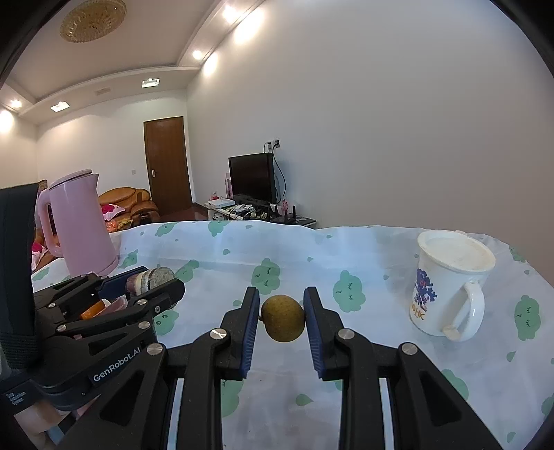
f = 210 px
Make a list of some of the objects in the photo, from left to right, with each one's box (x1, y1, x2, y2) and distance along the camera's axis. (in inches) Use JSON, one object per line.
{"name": "brown leather sofa", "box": [99, 187, 160, 226], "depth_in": 116.1}
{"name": "brown wooden door", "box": [144, 116, 192, 216], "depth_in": 146.4}
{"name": "black flat-screen television", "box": [229, 153, 277, 206], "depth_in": 75.9}

